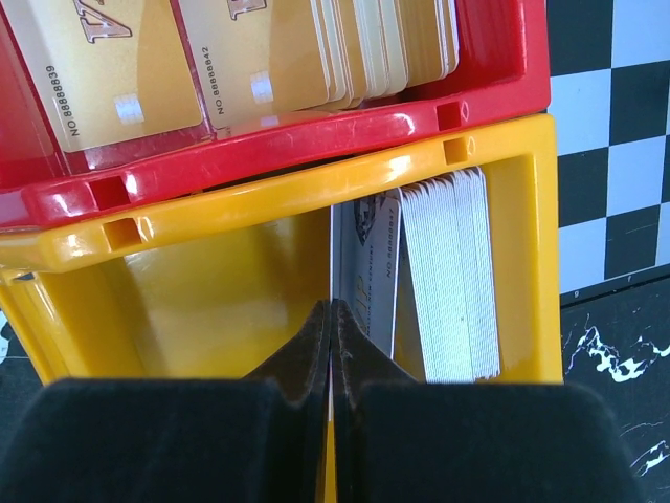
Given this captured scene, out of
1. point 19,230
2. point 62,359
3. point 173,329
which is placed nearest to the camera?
point 19,230

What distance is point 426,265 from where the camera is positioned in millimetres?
145

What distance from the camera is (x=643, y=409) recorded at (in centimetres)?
28.4

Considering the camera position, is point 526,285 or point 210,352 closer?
point 526,285

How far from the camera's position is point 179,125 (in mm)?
161

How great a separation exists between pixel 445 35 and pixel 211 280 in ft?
0.434

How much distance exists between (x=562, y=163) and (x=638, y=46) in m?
0.063

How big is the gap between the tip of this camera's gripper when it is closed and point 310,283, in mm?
47

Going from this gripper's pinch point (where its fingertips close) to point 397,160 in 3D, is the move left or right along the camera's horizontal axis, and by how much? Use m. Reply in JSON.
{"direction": "right", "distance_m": 0.018}

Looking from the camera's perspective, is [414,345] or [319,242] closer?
[414,345]

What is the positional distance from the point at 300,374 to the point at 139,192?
0.056 m

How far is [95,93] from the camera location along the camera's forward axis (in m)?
0.151

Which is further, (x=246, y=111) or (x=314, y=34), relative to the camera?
(x=246, y=111)

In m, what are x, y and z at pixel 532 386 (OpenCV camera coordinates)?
(0.016, 0.011, 0.033)

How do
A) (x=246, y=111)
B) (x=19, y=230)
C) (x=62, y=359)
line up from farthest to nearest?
(x=246, y=111), (x=62, y=359), (x=19, y=230)

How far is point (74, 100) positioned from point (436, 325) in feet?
0.516

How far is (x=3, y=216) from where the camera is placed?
0.099 metres

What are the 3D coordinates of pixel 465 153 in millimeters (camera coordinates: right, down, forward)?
(36, -29, 115)

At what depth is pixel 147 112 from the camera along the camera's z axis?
157mm

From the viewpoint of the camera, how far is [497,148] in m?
0.118

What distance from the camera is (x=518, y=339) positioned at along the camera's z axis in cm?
15.2

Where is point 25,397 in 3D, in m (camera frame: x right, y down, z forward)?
(-0.133, 0.061, 0.174)

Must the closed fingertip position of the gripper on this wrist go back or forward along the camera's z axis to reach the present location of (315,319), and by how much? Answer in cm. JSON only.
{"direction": "back", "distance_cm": 2.9}

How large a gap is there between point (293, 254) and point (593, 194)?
15.1 centimetres

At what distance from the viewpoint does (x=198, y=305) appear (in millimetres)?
183

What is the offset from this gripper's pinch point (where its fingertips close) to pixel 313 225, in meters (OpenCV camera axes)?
(-0.009, -0.033, 0.039)

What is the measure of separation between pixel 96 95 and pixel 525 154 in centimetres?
15.2
